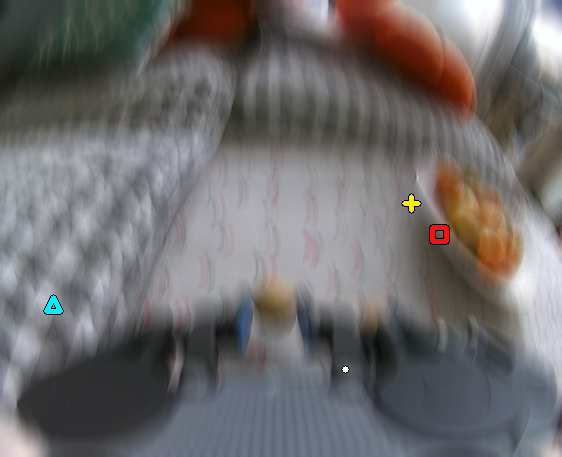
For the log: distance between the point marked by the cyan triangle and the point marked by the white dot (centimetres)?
approx. 15.6 cm
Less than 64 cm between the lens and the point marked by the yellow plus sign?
yep
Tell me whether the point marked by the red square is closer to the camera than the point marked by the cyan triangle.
nope
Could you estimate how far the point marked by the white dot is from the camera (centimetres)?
approx. 6.3 cm
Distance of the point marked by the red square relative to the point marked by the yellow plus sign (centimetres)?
approx. 9.2 cm
